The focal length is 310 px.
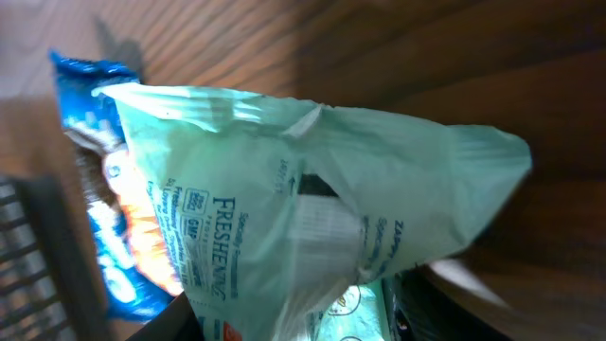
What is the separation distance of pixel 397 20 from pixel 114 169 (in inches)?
5.58

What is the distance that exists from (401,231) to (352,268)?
0.044 ft

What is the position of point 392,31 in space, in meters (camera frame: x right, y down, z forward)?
(0.023, -0.034, 0.075)

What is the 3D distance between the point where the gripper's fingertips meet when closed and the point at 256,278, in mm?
33

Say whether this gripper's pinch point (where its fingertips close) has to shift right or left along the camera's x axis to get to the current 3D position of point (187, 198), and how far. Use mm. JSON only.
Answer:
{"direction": "left", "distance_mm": 24}

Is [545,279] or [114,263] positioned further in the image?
[114,263]

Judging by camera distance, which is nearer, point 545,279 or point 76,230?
point 545,279

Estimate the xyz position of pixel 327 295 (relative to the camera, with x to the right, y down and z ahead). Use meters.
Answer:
(0.006, 0.028, 0.069)

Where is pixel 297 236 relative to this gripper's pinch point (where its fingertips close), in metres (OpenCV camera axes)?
(0.000, -0.021, -0.029)

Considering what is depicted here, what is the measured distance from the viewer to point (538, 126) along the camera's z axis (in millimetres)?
62

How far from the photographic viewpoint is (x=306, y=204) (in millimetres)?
67

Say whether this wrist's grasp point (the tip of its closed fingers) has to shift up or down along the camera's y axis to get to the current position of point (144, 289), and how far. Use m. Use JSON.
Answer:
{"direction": "down", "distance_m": 0.043}

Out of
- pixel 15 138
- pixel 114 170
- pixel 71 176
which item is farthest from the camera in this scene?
pixel 15 138

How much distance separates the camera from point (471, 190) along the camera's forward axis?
2.56 inches

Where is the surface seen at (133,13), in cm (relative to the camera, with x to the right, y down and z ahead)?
(-8.4, -7.8, 15.3)

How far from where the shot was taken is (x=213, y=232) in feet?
0.213

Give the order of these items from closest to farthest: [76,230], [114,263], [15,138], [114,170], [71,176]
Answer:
[114,170] < [114,263] < [71,176] < [76,230] < [15,138]

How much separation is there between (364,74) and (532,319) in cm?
7.4

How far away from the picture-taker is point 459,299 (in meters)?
0.084

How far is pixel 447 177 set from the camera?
0.216ft

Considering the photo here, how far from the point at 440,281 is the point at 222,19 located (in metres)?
0.114

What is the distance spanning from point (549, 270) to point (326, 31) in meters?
0.081

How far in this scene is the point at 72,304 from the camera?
40.7 centimetres

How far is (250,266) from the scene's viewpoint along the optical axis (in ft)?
0.214

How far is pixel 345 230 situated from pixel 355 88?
0.136 feet

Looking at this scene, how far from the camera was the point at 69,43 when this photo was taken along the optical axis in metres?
0.221

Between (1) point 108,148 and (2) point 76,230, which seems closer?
(1) point 108,148
